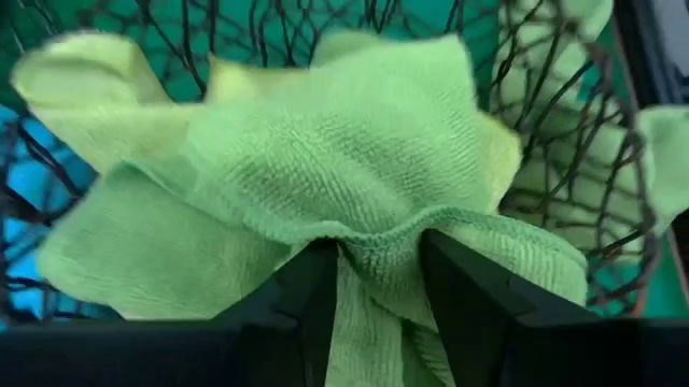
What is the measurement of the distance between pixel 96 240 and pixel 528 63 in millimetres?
245

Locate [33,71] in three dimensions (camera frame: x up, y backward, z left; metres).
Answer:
(0.051, -0.146, 0.131)

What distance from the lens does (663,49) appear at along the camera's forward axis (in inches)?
11.68

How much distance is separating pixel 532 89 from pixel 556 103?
17 mm

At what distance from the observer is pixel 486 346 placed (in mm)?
67

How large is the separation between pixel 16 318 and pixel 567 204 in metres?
0.284

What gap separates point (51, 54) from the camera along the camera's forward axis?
15.0 cm

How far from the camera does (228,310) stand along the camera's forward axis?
6.2cm

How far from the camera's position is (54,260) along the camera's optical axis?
12.3 centimetres

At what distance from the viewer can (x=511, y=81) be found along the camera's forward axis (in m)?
0.230

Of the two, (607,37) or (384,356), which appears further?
(607,37)

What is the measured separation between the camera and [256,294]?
0.067 meters

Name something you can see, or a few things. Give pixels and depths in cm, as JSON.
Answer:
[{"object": "light green towel", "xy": [322, 184], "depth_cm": 10.2}]

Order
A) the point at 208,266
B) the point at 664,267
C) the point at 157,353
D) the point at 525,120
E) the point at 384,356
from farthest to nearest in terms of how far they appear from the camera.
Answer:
1. the point at 664,267
2. the point at 525,120
3. the point at 208,266
4. the point at 384,356
5. the point at 157,353

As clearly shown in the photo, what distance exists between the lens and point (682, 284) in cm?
28.1

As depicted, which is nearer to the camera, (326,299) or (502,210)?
(326,299)

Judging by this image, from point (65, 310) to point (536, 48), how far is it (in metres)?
0.286

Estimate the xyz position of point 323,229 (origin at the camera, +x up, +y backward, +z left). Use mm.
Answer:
(-10, -98, 6)
